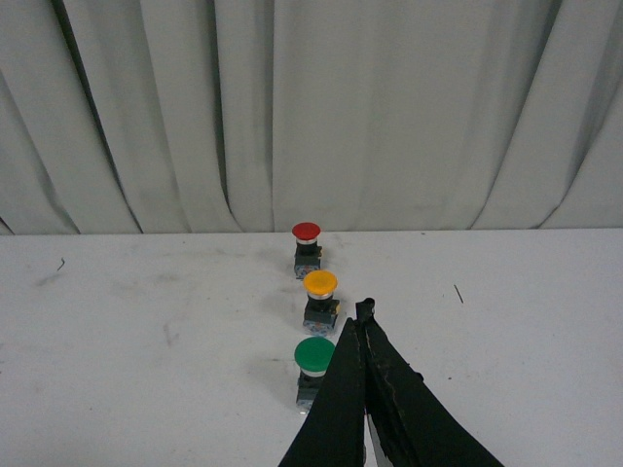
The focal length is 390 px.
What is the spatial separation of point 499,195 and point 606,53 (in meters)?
0.22

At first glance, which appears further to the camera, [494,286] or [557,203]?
[557,203]

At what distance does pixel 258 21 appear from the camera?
44.8 centimetres

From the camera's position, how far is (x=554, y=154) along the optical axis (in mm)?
549

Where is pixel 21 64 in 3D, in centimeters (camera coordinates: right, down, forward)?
(-36.4, -21.8, 48.2)

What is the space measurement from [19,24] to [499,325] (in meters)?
0.68

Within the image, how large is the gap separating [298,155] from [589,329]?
432 millimetres

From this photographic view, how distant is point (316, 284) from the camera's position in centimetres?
42.1

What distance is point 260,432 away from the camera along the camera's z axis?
0.36 m

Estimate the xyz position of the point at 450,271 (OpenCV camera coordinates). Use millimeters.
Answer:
(200, 49, 560)

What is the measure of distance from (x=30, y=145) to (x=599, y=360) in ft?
2.59

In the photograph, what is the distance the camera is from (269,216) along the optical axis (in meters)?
0.64

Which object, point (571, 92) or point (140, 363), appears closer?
point (140, 363)

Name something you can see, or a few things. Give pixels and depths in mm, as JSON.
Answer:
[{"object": "yellow button", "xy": [319, 297], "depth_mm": 419}]

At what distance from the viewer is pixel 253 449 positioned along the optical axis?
13.58 inches

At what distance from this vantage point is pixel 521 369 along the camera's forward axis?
1.363 ft

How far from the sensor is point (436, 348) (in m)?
0.44

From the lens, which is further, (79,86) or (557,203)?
(557,203)
